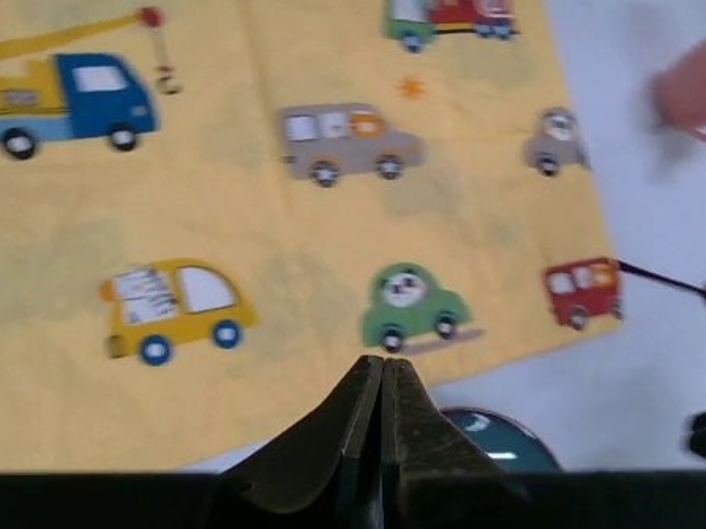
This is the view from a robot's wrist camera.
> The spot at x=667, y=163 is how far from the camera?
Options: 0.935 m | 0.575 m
0.575 m
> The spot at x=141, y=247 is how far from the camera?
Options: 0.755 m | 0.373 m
0.373 m
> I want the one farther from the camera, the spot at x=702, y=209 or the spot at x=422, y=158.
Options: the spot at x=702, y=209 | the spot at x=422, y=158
the spot at x=702, y=209
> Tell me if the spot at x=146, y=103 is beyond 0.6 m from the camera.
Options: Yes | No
No
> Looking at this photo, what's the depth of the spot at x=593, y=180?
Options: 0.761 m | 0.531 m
0.531 m
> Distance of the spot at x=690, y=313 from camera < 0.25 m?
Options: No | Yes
No
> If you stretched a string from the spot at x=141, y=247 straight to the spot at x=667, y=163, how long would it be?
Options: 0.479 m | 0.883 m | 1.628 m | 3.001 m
0.479 m
